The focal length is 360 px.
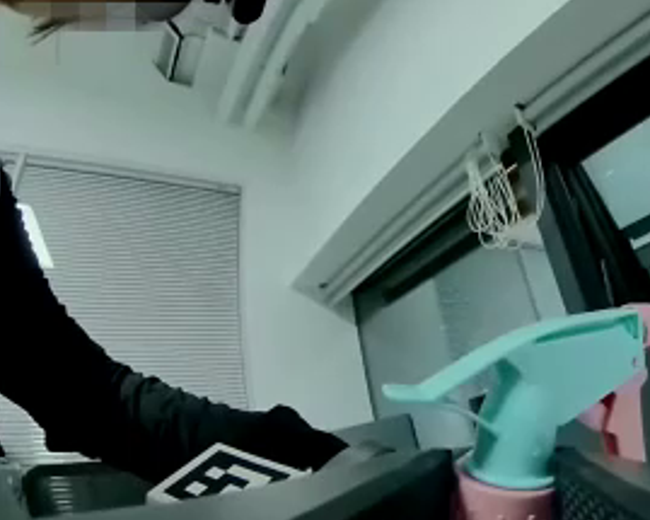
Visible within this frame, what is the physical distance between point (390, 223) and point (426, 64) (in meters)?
0.613

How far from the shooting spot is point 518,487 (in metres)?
0.078

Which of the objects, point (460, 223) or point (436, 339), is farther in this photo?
point (436, 339)

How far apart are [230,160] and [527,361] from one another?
2.253m

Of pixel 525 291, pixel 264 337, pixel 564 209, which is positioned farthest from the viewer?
pixel 264 337

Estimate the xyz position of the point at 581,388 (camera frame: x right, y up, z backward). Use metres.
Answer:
(0.069, -0.038, -0.081)

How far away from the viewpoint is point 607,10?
572 mm

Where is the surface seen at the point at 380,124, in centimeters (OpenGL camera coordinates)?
(17.5, 48.8, -130.0)

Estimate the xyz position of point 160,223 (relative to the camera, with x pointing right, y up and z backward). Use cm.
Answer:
(-80.9, 17.2, -191.1)

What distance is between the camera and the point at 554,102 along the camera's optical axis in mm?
797

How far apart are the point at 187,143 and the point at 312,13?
3.137 feet

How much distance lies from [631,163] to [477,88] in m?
0.548

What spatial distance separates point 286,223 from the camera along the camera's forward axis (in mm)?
2147

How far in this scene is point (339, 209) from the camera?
5.003ft

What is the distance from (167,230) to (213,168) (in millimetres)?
437

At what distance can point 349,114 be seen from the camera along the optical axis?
1.587 metres

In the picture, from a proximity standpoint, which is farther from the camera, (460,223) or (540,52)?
(460,223)

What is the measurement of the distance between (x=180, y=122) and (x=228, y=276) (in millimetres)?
934

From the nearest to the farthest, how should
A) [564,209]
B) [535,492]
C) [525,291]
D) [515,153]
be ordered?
1. [535,492]
2. [564,209]
3. [515,153]
4. [525,291]

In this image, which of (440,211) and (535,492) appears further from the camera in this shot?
(440,211)

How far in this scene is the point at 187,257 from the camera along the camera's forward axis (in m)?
1.899

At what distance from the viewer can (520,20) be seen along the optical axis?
2.365 feet

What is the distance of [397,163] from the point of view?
1151 millimetres
